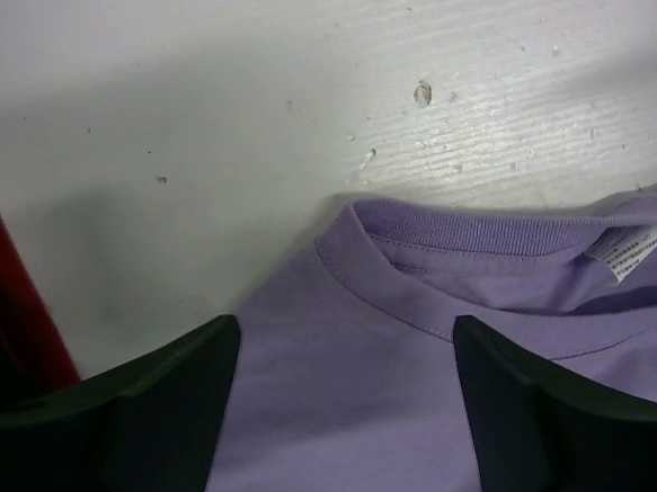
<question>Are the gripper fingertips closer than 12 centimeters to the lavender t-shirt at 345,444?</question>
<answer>Yes</answer>
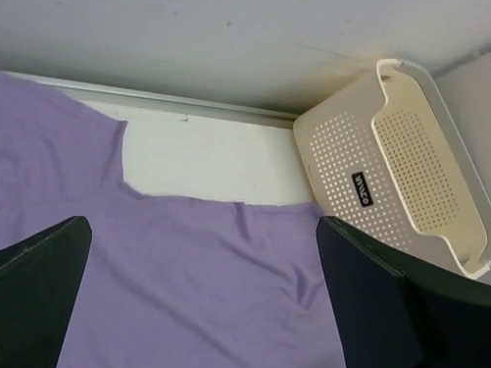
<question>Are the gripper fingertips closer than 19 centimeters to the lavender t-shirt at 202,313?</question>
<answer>No</answer>
